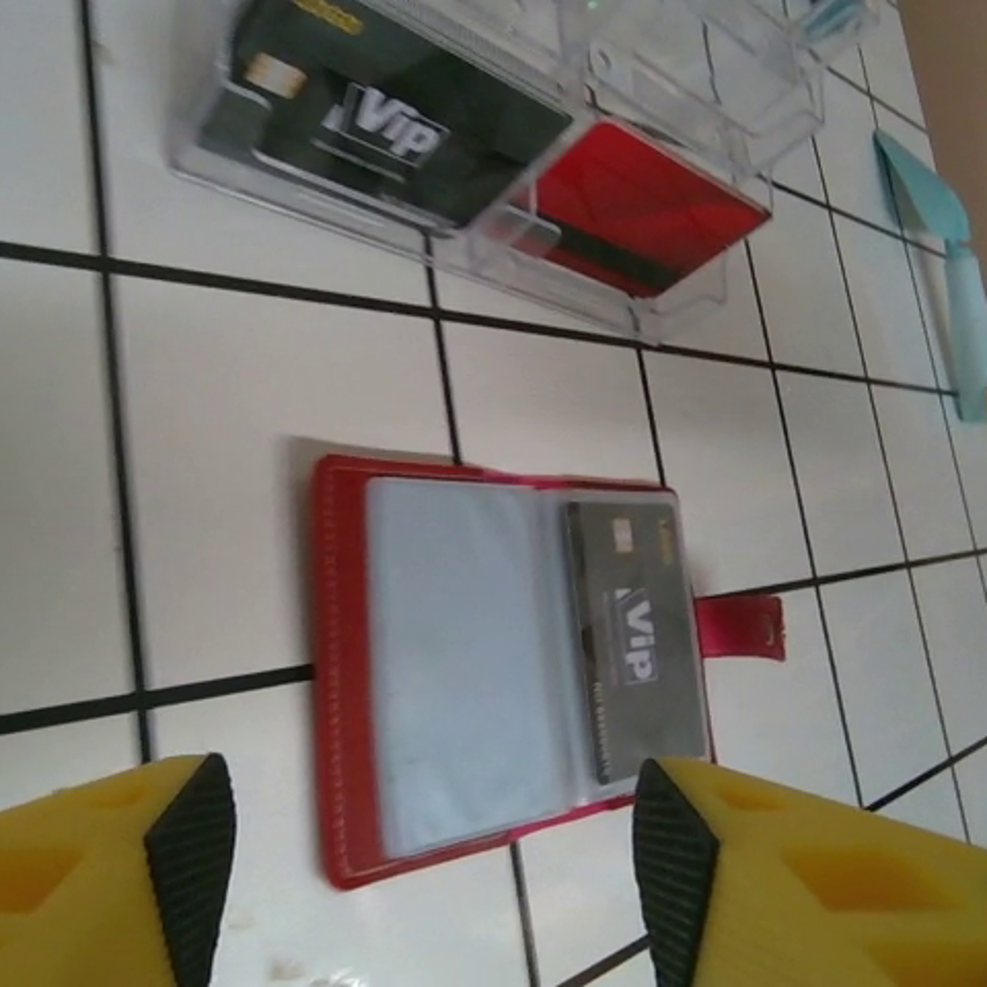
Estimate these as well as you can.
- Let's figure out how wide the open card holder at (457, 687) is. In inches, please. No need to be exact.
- Approximately 4 inches.
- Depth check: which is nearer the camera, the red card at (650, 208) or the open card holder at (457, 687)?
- The open card holder.
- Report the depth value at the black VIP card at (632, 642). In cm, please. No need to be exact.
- Approximately 26 centimeters.
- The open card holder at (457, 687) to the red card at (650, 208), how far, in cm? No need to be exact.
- Approximately 17 centimeters.
